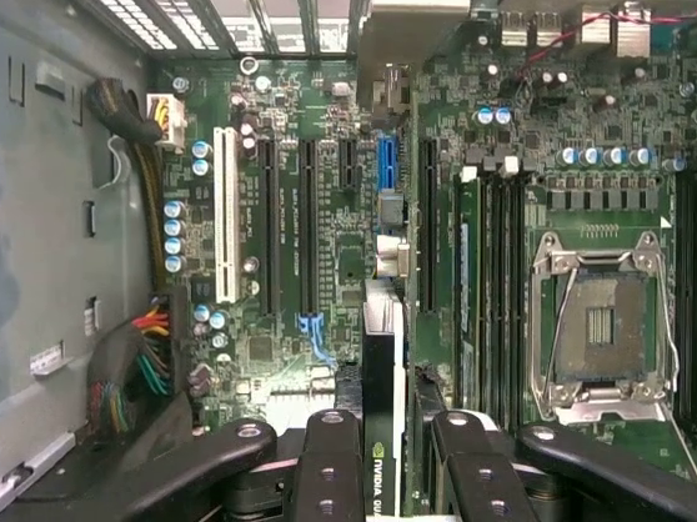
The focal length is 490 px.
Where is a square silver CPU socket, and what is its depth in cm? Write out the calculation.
Location: (601, 329)
Opposite edges: (603, 250), (603, 413)
Size in pixels = 413 − 250 = 163 px
Physical size ≈ 8.6 cm
Depth = focal length × physical size ÷ size in pixels = 490 × 8.6 ÷ 163 = 25.9 cm
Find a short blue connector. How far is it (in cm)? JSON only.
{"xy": [386, 166], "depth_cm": 24.9}
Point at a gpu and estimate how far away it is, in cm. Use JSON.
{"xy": [382, 421], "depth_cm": 12.8}
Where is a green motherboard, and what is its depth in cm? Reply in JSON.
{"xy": [337, 259], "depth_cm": 25.7}
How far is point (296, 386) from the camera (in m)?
0.256
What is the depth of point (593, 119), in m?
0.263
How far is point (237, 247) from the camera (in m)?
0.248
